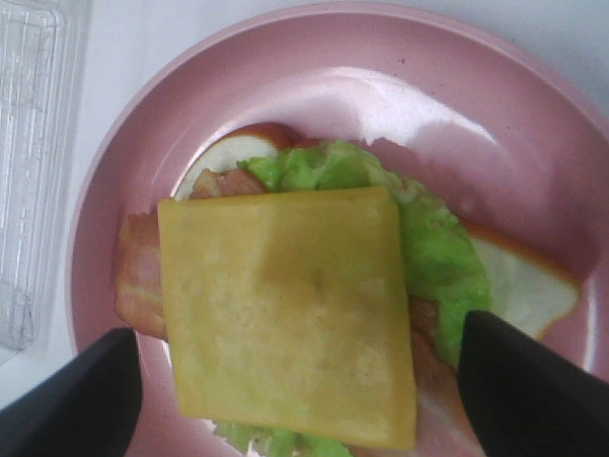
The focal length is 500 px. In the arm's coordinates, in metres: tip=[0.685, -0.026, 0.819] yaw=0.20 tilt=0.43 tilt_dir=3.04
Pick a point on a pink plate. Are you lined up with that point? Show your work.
Pink plate: at (500, 136)
Where the gripper would land: (337, 298)
Gap right in the image ≈ 0.041 m
Gap up in the image ≈ 0.049 m
Image right, in the arm's axes = (cos(yaw), sin(yaw)) = (cos(0.20), sin(0.20)) = (0.980, 0.199)
Image up, in the arm's axes = (-sin(yaw), cos(yaw)) = (-0.199, 0.980)
Move = gap right × image right + gap up × image up = 0.041 × (0.980, 0.199) + 0.049 × (-0.199, 0.980) = (0.030, 0.056) m
New position = tip + move = (0.685, -0.026) + (0.030, 0.056) = (0.715, 0.030) m
Distance to move = √(0.030² + 0.056²) = 0.064 m
Lined up (within 0.02 m)? 0.064 ≥ 0.02, so no
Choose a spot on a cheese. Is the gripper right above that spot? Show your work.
Cheese: at (286, 316)
Where the gripper would land: (337, 298)
Gap right in the image ≈ -0.017 m
Gap up in the image ≈ -0.009 m
Image right, in the arm's axes = (cos(yaw), sin(yaw)) = (cos(0.20), sin(0.20)) = (0.980, 0.199)
Image up, in the arm's axes = (-sin(yaw), cos(yaw)) = (-0.199, 0.980)
Move = gap right × image right + gap up × image up = -0.017 × (0.980, 0.199) + (-0.009) × (-0.199, 0.980) = (-0.015, -0.012) m
New position = tip + move = (0.685, -0.026) + (-0.015, -0.012) = (0.670, -0.038) m
Distance to move = √((-0.015)² + (-0.012)²) = 0.019 m
Lined up (within 0.02 m)? 0.019 < 0.02, so yes
